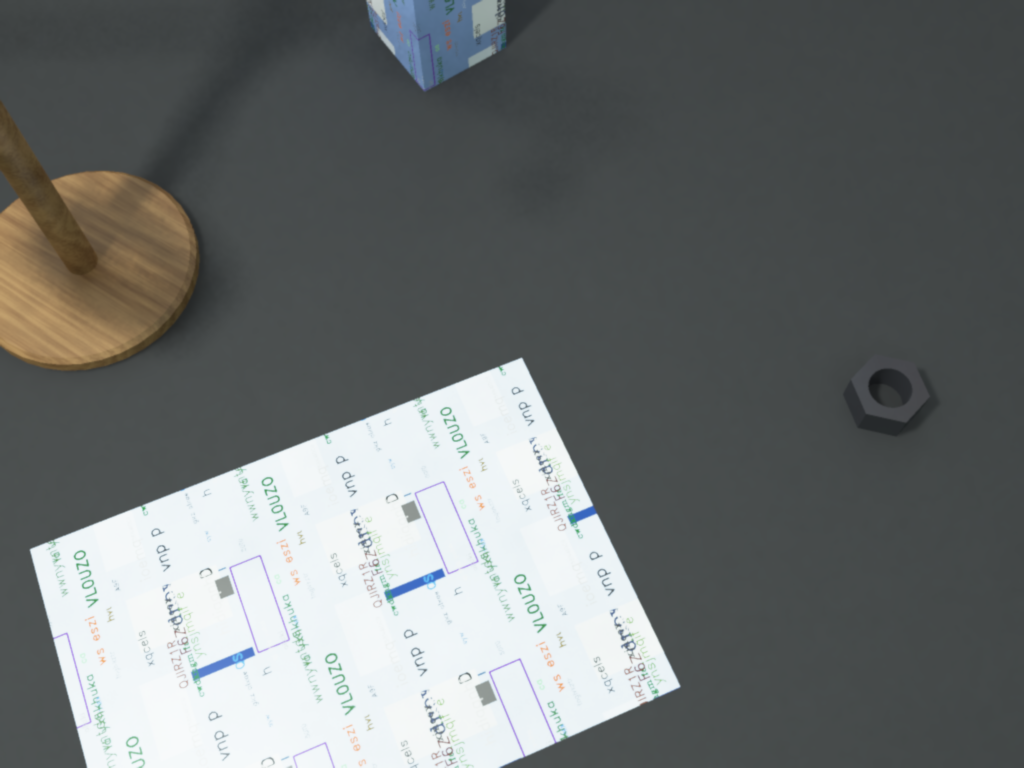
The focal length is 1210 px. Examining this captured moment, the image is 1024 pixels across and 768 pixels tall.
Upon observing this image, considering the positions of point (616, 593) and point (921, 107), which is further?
point (921, 107)

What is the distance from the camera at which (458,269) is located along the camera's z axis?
745mm

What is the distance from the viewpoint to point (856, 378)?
27.01 inches

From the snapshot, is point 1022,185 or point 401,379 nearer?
point 401,379

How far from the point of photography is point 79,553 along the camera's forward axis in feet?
2.200

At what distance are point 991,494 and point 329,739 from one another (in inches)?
15.18

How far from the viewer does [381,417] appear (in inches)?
27.67

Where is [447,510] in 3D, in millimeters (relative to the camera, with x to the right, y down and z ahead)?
(-36, 71, 678)

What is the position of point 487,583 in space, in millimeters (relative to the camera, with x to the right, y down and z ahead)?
(-13, 109, 659)

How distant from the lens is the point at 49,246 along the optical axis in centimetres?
74.1

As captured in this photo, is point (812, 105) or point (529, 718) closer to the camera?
point (529, 718)

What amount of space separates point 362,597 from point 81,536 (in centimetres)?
16.3

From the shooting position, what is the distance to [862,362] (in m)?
0.713

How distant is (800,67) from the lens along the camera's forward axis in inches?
31.79

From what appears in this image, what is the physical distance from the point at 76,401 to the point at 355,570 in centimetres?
19.9

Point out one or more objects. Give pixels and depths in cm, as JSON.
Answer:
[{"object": "nut", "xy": [894, 378], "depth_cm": 69.6}]

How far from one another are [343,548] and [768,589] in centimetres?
23.3

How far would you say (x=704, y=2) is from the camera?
2.733ft
